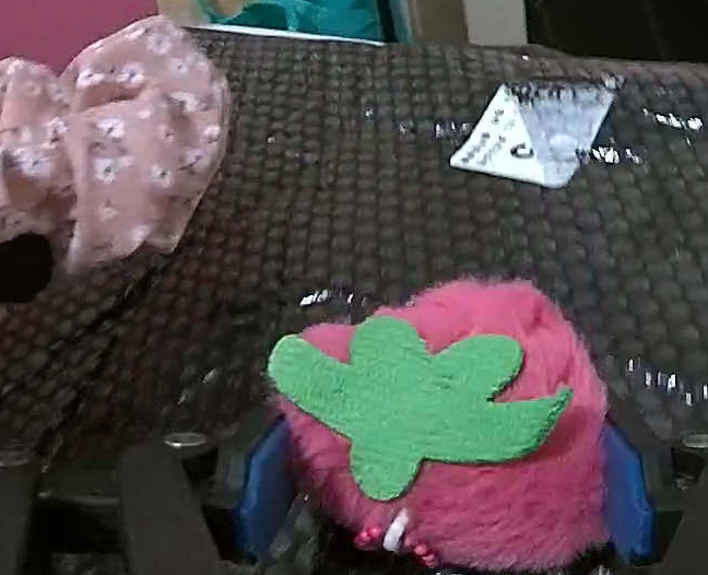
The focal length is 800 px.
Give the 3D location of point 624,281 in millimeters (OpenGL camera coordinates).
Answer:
(70, 1, -205)

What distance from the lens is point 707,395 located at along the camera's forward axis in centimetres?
17.6

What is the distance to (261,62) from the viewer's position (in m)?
0.33

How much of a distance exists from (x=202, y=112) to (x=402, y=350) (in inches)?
3.87

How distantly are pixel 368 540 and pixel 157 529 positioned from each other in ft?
0.16

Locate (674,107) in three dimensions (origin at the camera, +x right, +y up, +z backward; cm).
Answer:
(10.3, 5.7, -24.4)

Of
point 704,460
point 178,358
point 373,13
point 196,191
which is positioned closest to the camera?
point 704,460

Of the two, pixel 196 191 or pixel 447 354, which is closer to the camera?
pixel 447 354

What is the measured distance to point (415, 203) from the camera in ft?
0.80

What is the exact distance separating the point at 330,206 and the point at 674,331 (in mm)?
112

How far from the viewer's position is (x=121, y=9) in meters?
0.34

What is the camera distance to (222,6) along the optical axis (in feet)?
3.77

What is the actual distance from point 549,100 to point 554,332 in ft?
0.50

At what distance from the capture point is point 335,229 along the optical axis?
0.797ft

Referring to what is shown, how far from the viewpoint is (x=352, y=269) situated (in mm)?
230

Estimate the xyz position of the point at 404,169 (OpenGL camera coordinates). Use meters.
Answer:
(0.016, 0.037, -0.255)

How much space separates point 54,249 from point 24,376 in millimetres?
61

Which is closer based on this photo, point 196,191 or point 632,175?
point 196,191

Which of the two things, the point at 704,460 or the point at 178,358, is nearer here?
the point at 704,460

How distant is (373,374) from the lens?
5.03 inches

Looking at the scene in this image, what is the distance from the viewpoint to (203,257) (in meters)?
0.25

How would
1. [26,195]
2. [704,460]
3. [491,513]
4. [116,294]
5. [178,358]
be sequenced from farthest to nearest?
1. [116,294]
2. [178,358]
3. [26,195]
4. [491,513]
5. [704,460]
